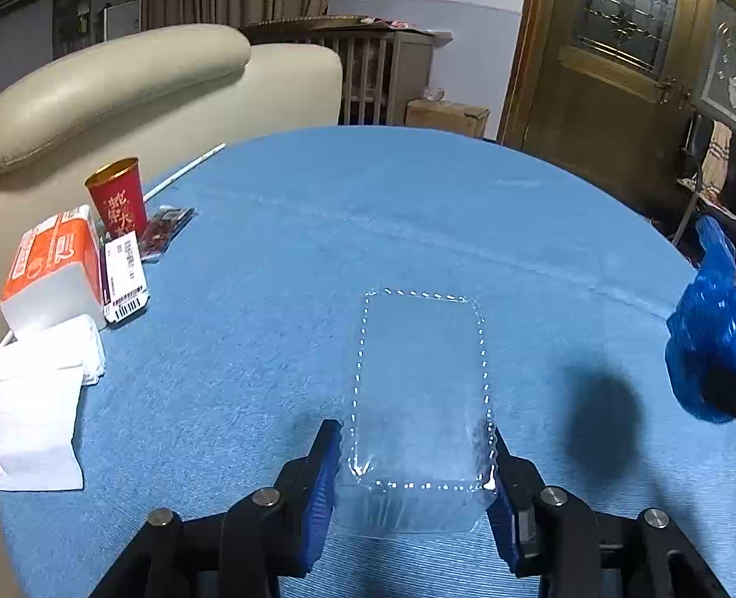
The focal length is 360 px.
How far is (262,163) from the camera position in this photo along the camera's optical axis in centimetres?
49.2

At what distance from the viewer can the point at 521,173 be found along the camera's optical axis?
1.681ft

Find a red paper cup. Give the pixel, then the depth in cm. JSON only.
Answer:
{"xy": [117, 202], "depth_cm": 30.7}

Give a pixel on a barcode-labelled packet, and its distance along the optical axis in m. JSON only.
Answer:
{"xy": [124, 274], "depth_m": 0.267}

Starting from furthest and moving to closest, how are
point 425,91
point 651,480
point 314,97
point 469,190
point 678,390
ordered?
point 425,91 → point 314,97 → point 469,190 → point 651,480 → point 678,390

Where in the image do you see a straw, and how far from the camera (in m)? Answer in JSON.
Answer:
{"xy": [185, 170], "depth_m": 0.482}

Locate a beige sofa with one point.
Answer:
(112, 81)

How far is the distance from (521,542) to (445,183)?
0.45m

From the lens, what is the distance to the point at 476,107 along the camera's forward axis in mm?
2091

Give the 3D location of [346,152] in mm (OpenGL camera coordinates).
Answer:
(-36, 226, -523)

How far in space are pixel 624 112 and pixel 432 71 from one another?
134.9 centimetres

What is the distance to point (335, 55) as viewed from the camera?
795 mm

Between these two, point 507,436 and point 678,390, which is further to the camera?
point 507,436

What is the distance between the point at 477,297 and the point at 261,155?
1.369 ft

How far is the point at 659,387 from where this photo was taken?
0.689ft

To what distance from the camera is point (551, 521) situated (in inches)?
2.31

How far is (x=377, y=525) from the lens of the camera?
97 mm

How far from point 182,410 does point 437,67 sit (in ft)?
8.61

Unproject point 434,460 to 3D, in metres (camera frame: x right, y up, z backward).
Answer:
(0.016, -0.041, -0.084)

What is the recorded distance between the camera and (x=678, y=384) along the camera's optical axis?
12.2 cm

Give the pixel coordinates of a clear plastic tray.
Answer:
(419, 392)

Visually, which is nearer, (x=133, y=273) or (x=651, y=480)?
(x=651, y=480)

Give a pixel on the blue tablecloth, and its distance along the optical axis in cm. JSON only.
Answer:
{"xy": [346, 227], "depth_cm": 35.2}
